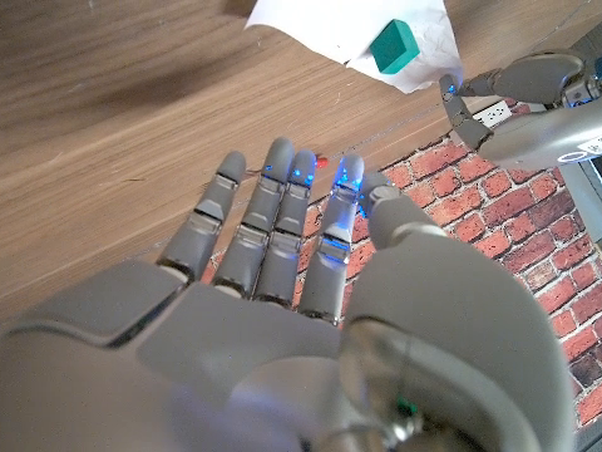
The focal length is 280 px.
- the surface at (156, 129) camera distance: 202 millimeters
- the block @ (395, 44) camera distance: 225 millimeters
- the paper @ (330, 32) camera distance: 200 millimeters
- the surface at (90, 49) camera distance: 133 millimeters
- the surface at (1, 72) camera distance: 122 millimeters
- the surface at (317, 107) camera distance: 296 millimeters
